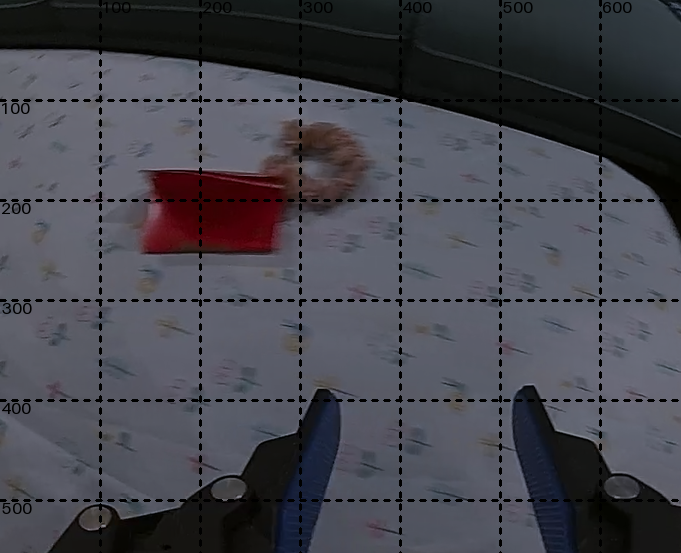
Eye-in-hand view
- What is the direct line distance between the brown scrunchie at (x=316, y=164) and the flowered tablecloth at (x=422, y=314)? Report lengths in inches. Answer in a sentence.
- Between the brown scrunchie at (x=316, y=164) and the flowered tablecloth at (x=422, y=314), the distance is 5.3 inches.
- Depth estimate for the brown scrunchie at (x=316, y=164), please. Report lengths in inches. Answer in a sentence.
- The estimated depth of the brown scrunchie at (x=316, y=164) from the camera is 13.1 inches.
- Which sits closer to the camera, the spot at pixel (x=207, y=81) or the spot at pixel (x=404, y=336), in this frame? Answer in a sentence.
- Measured from the camera, the closer of the spot at pixel (x=207, y=81) and the spot at pixel (x=404, y=336) is the spot at pixel (x=404, y=336).
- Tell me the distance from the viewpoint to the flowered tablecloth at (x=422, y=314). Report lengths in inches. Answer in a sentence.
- Looking through the camera, the flowered tablecloth at (x=422, y=314) is about 11.1 inches away.
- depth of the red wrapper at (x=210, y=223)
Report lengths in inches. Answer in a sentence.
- The estimated depth of the red wrapper at (x=210, y=223) from the camera is 11.5 inches.
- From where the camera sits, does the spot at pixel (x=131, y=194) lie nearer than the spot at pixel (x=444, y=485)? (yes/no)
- no
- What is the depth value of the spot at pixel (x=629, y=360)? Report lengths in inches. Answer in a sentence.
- From the lens, the spot at pixel (x=629, y=360) is about 10.9 inches away.
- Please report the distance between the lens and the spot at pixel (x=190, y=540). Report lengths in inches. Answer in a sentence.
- Seen from the camera, the spot at pixel (x=190, y=540) lies at a depth of 2.6 inches.
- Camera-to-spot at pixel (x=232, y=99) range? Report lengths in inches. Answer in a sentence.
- Measured from the camera, the spot at pixel (x=232, y=99) is 14.2 inches away.
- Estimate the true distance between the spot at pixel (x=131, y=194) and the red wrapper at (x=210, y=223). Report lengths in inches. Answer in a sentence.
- The 3D distance between the spot at pixel (x=131, y=194) and the red wrapper at (x=210, y=223) comes to 2.7 inches.
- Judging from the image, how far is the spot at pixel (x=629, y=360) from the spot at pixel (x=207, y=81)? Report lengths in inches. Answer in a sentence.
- The Euclidean distance from the spot at pixel (x=629, y=360) to the spot at pixel (x=207, y=81) measures 15.6 inches.
